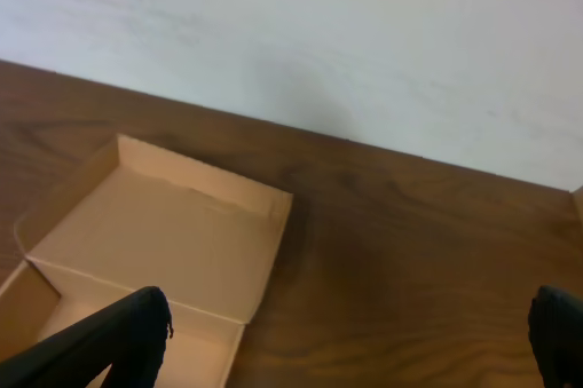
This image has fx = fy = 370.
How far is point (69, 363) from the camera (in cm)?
6.4
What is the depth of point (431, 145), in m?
0.627
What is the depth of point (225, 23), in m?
0.452
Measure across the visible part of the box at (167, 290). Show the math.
Actual size: about 20.0 cm
Opposite edges: (16, 237), (250, 319)
Size in pixels = sqrt((250 - 16)^2 + (319 - 237)^2) = 248 px
